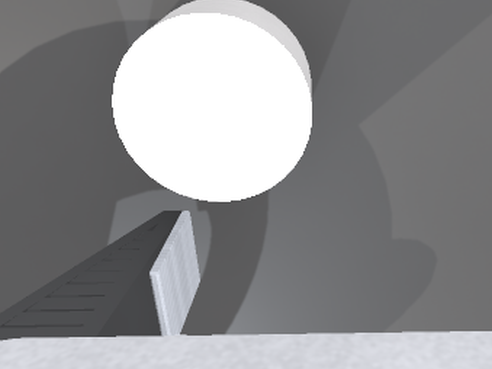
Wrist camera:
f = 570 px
> What is the separation between the fingertips and the cap at pixel x=215, y=100 in millimeters? Leave out the unit.
41
> What is the separation between the fingertips and pixel x=421, y=151 in millimeters? Leave out the unit.
25
> What lateral offset separates pixel x=63, y=66 from the gripper's fingertips in millimeters? Leave out the unit. Use signs: + is right.
-55
> Project the fingertip-to-pixel x=63, y=66 vector onto the approach axis: how long is it in millimeters? Leave out the unit.
6
